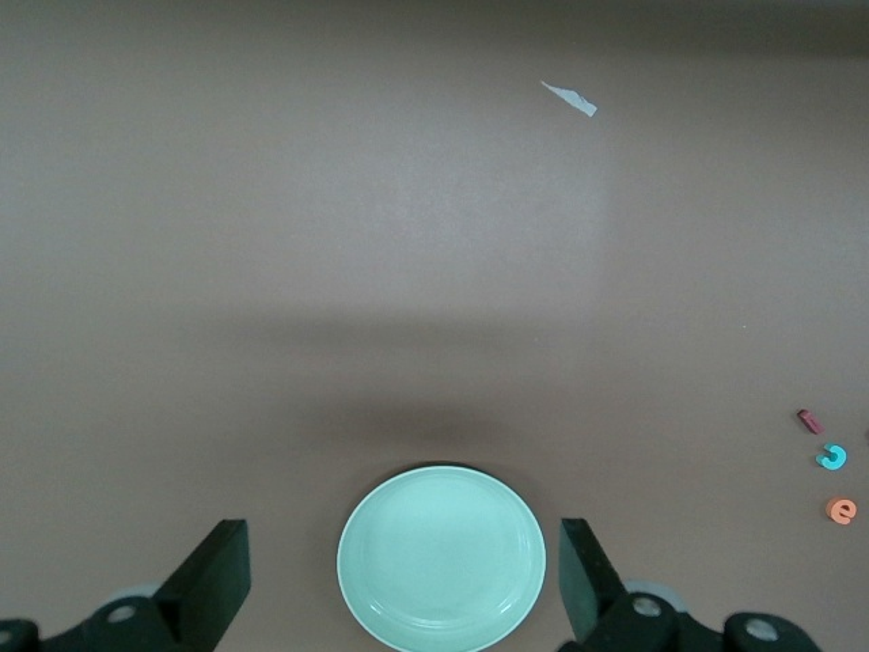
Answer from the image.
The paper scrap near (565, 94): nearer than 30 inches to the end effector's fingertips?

Yes

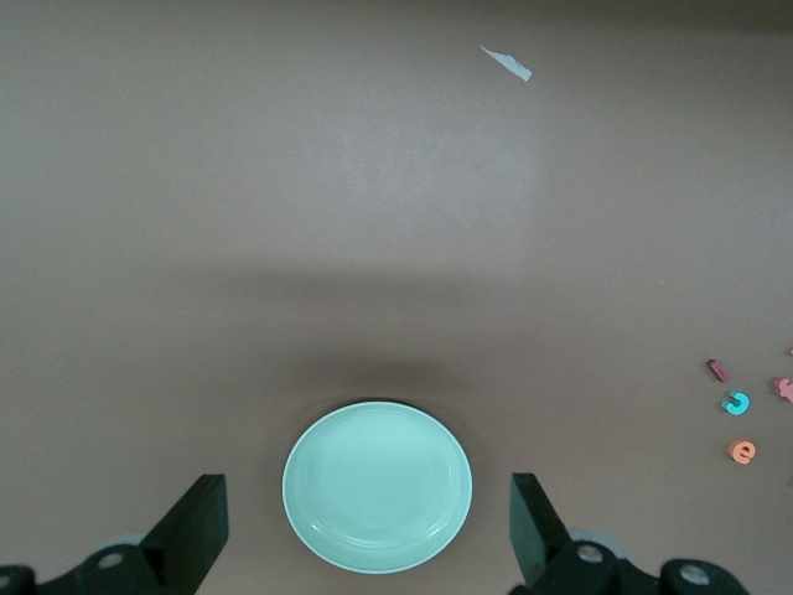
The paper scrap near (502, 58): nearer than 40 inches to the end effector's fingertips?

Yes

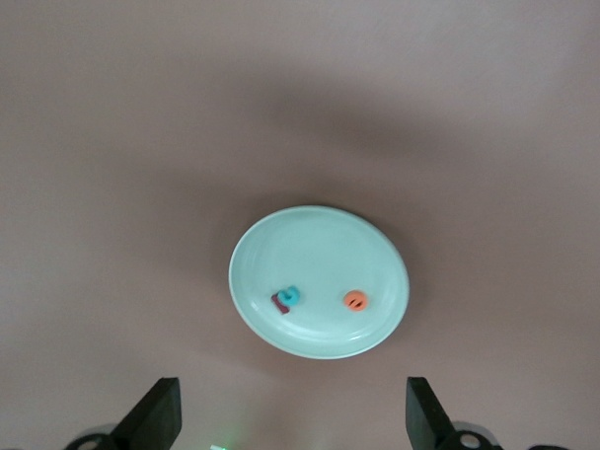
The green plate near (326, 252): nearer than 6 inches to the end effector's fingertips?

No

